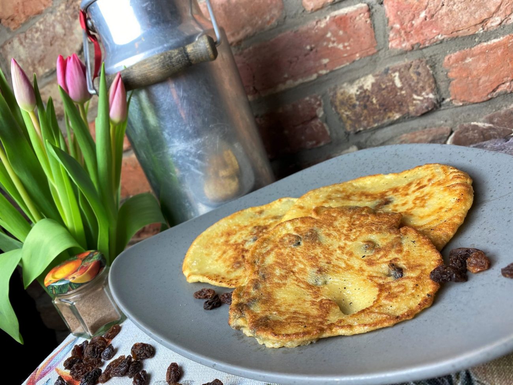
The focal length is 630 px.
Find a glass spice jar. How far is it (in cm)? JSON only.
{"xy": [83, 294], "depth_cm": 45.4}
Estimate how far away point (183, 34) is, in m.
0.491
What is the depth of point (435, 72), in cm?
53.6
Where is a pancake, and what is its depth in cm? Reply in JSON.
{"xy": [333, 277], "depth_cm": 37.0}
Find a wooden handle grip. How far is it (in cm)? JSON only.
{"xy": [164, 64], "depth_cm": 47.5}
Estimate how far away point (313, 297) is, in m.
0.363
